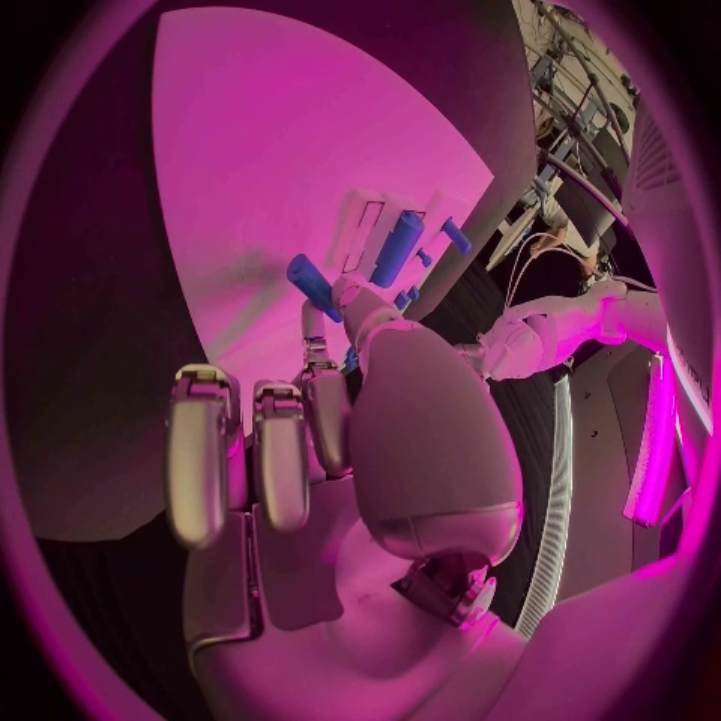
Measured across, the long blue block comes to 2.4 centimeters.
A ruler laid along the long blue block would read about 6.5 centimeters.
